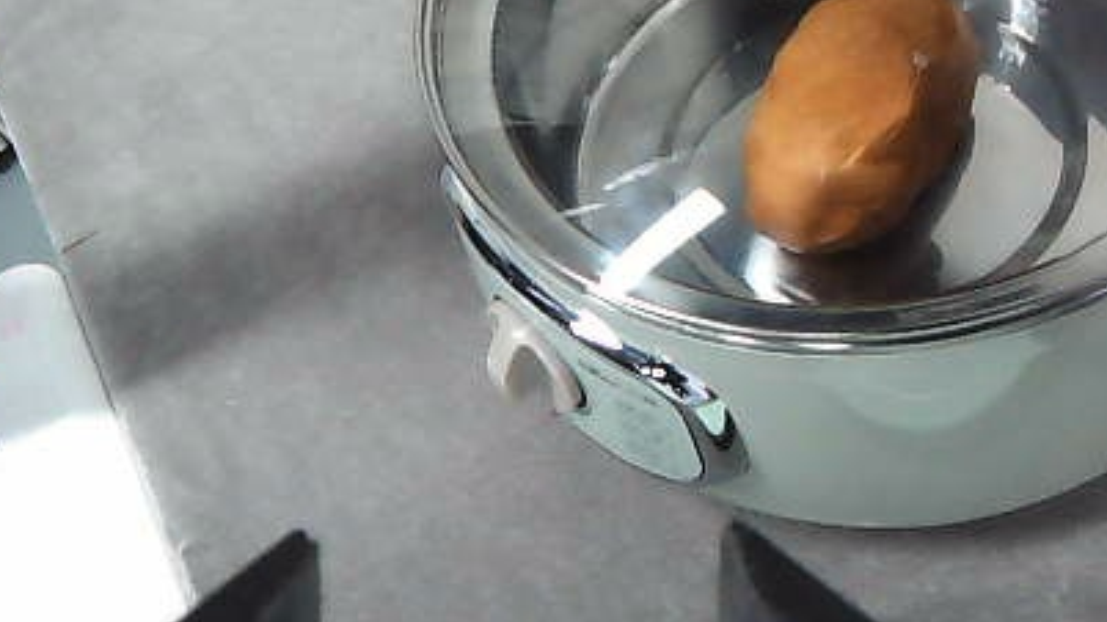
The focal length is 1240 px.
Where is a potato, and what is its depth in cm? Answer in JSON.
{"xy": [863, 111], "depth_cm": 35.3}
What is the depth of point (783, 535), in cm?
40.1
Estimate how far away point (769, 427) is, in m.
0.320
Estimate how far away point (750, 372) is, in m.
0.301
